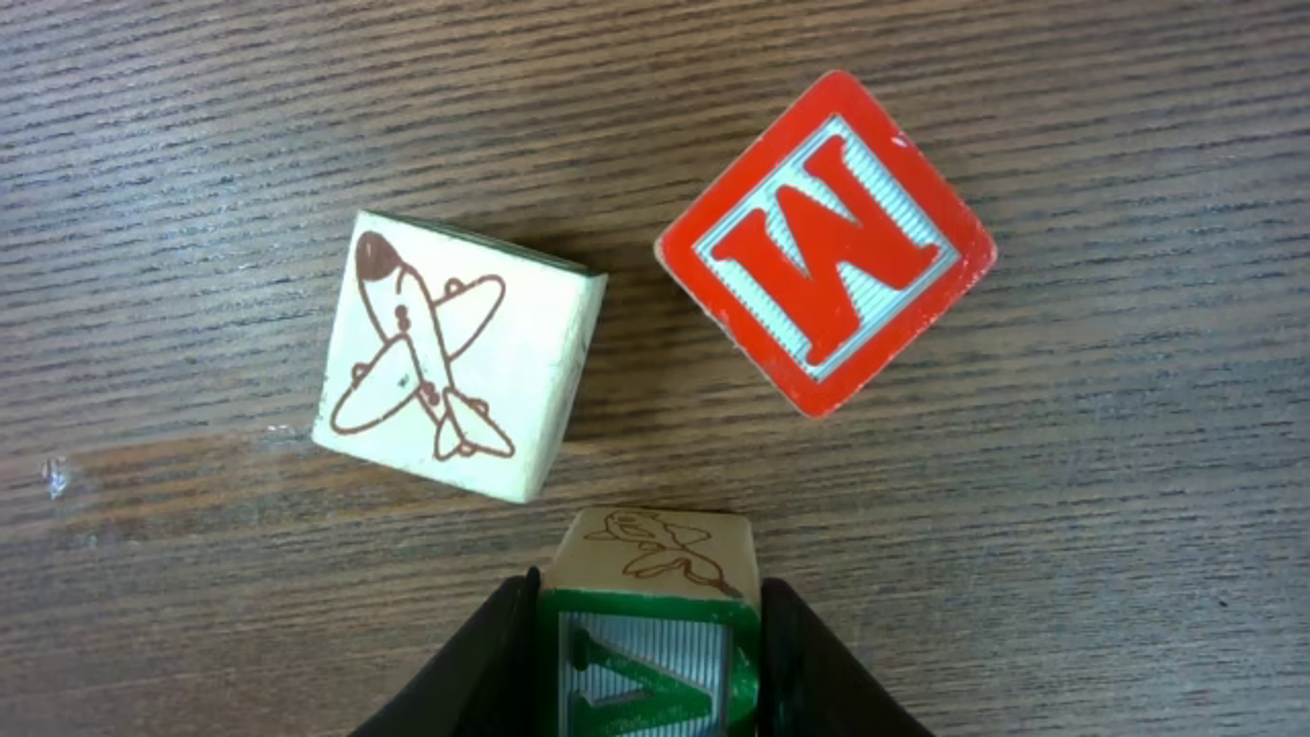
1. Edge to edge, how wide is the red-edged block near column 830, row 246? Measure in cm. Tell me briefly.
I'd estimate 3.0 cm.
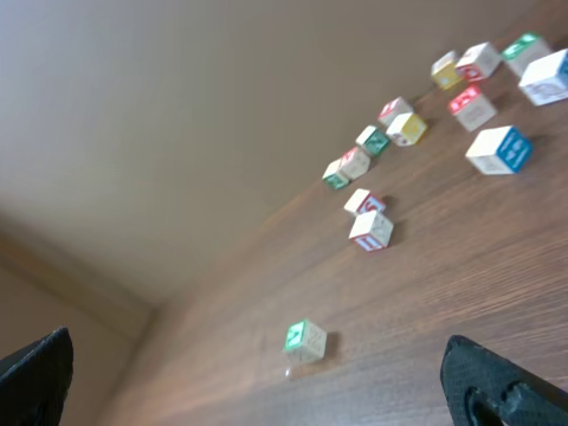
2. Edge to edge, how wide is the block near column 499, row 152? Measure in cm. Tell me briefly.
I'd estimate 4.2 cm.
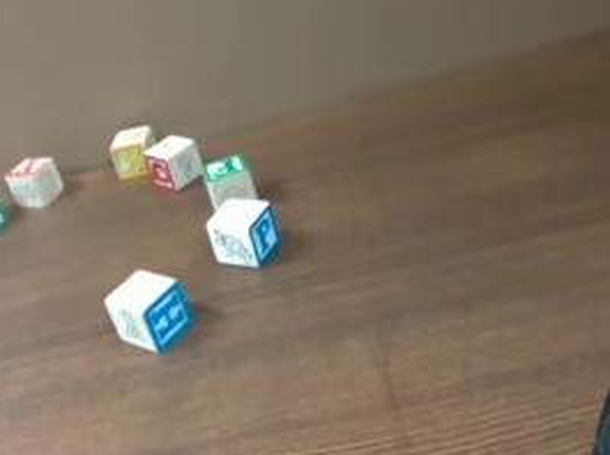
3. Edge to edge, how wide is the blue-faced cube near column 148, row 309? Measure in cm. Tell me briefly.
I'd estimate 4.3 cm.
